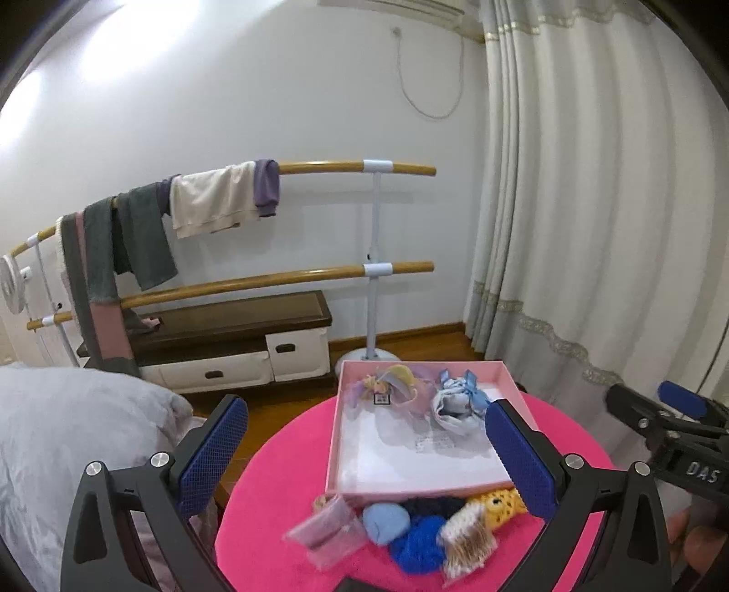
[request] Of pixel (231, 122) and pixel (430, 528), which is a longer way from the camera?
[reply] pixel (231, 122)
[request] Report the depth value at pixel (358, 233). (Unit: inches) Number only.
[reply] 64.3
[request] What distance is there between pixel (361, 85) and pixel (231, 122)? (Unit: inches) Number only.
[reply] 29.1
